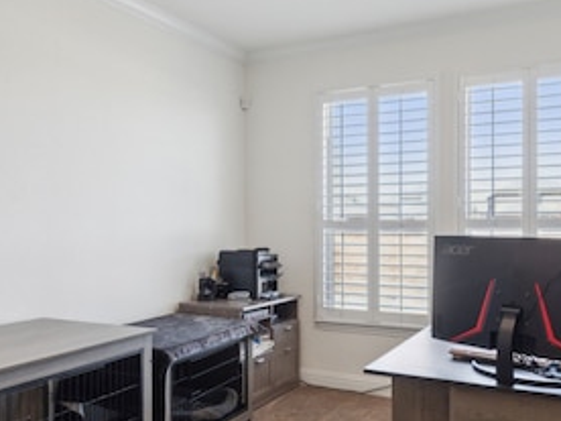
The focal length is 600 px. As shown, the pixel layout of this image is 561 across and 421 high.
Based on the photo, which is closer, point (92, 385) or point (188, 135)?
point (92, 385)

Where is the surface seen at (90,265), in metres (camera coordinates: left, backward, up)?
(1.09, -3.34, -0.31)

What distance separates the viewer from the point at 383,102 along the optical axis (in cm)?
444

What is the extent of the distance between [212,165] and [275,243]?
0.81 metres

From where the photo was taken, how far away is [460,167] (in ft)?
13.6

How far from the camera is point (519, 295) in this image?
83.1 inches

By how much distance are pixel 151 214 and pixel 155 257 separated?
0.93 feet

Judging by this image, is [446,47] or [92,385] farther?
[446,47]

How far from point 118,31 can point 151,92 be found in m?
0.44

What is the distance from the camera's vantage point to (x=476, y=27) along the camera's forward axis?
4.13 meters

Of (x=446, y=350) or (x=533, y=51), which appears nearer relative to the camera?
(x=446, y=350)

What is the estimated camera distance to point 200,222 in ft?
14.2

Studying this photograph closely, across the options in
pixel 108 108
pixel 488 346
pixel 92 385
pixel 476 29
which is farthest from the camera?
pixel 476 29

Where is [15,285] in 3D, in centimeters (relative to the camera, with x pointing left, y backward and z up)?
(132, -288, -37)

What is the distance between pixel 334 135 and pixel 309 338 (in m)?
1.57

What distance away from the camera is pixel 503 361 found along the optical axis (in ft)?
6.76

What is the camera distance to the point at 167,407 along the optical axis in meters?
2.91

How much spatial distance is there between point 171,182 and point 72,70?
41.6 inches

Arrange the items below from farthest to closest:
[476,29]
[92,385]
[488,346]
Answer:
[476,29]
[92,385]
[488,346]

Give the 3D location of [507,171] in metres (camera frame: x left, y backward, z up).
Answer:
(-1.46, -4.03, 0.25)

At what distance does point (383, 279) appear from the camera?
442 cm

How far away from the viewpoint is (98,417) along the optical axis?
9.07ft

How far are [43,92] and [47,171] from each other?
16.2 inches
